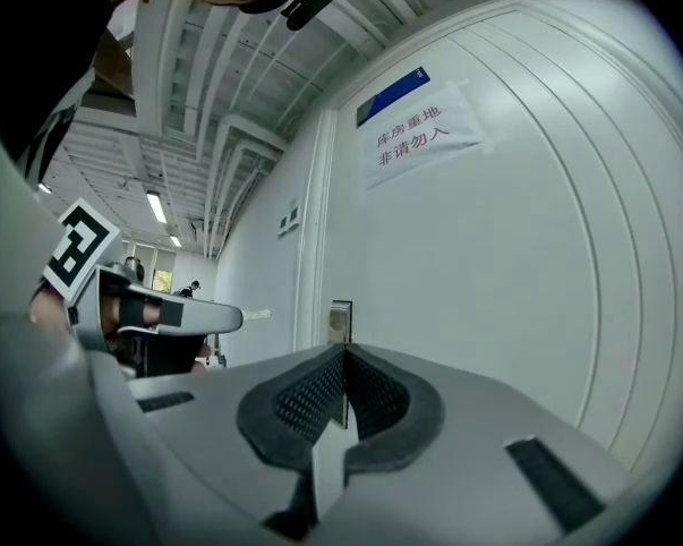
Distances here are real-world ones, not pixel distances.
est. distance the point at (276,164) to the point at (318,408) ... 1583 mm.
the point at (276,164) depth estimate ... 1221 mm.
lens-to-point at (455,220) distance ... 244 mm.
